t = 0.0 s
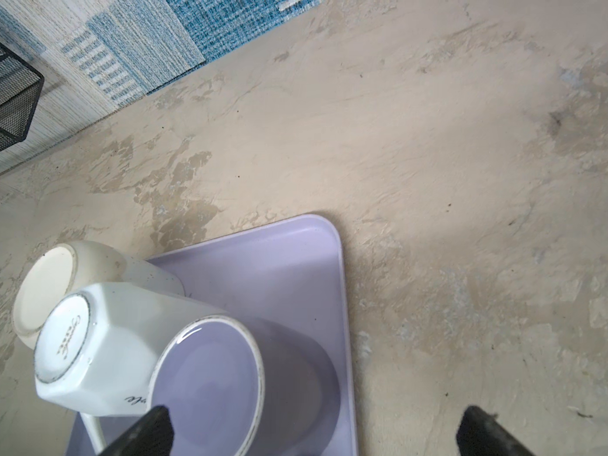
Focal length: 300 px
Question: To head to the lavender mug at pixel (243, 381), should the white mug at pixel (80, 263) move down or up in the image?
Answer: Down.

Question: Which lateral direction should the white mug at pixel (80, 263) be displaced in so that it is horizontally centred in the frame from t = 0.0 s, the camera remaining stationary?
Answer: Right.

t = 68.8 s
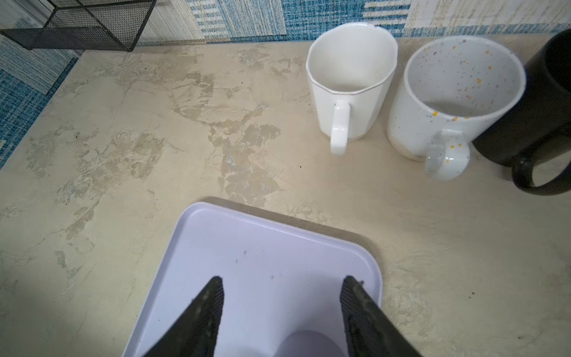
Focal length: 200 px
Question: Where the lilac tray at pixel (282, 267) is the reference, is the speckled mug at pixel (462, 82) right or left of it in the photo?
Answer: Right.

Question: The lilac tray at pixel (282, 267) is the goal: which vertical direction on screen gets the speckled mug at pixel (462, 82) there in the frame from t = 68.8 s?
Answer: Down.

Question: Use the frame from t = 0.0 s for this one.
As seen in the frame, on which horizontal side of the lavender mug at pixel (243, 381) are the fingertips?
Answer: Right.

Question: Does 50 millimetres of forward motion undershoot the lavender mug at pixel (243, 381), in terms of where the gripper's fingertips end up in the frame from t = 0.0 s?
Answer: No.

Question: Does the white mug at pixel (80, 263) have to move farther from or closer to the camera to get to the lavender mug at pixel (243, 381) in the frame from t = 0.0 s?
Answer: Closer.

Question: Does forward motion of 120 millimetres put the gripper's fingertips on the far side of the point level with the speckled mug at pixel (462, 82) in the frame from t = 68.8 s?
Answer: No.

